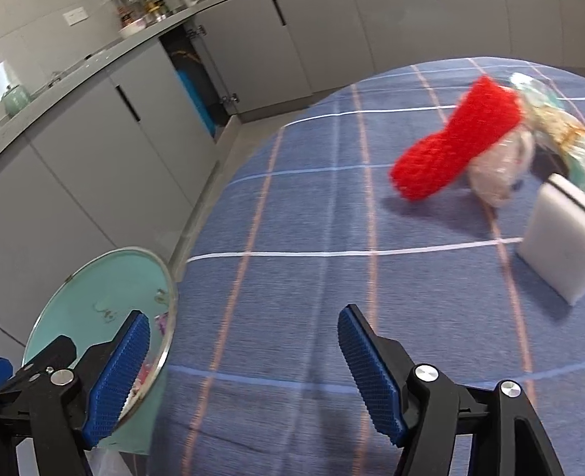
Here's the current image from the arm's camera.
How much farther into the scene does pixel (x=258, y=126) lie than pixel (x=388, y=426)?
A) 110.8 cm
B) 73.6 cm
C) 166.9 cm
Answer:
C
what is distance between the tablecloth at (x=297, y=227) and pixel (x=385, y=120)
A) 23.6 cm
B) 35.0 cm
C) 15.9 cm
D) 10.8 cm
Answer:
C
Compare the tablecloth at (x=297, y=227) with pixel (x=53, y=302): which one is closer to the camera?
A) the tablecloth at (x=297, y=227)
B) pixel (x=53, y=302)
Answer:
A
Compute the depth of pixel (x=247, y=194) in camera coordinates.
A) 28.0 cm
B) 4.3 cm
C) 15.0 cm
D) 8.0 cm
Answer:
A
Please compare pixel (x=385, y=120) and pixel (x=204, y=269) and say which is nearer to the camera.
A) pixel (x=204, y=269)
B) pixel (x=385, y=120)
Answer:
A
